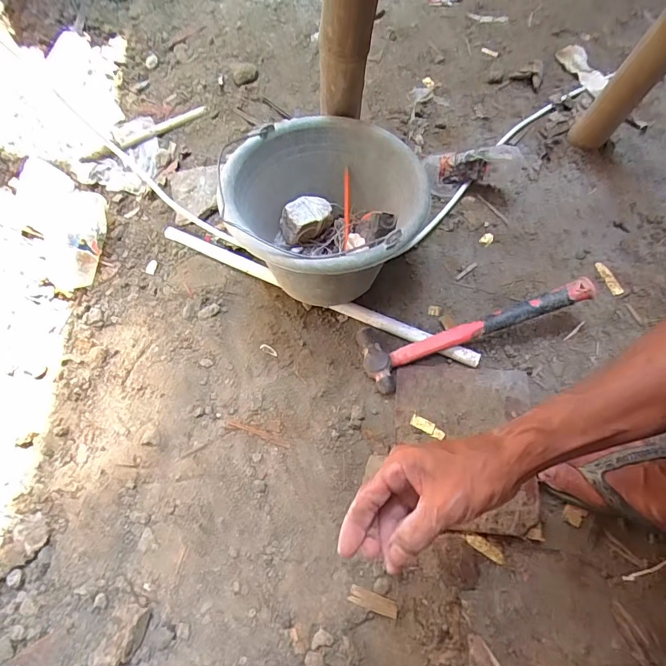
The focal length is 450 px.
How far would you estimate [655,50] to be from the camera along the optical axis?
55.2 cm

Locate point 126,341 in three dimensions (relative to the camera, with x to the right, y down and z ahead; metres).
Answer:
(-0.308, 0.013, 0.672)

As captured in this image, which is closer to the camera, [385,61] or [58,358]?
[58,358]

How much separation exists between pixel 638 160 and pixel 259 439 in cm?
76.2

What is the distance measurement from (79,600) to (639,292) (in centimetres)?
82.4

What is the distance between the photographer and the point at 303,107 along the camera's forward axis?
826mm

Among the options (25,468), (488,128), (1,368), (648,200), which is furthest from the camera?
(488,128)

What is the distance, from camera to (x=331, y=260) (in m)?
0.495

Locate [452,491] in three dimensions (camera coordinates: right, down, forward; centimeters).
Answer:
(9.1, 12.1, 34.4)

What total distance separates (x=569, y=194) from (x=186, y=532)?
0.756 metres

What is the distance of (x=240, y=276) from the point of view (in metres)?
0.700

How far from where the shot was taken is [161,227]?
0.747m

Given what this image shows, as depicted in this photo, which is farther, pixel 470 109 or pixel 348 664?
pixel 470 109

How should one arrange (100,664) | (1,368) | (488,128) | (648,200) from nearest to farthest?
(100,664)
(1,368)
(648,200)
(488,128)

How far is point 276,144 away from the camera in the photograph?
0.604m

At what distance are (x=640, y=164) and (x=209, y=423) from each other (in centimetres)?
80.1

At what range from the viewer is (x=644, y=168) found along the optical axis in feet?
2.422

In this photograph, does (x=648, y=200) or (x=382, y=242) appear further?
(x=648, y=200)

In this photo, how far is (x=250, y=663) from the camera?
485 millimetres

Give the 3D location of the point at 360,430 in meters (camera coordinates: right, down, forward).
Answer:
(0.036, 0.128, 0.594)

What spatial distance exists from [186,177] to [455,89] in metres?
0.516

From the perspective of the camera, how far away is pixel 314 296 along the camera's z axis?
0.614 m

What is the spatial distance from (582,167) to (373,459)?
1.972ft
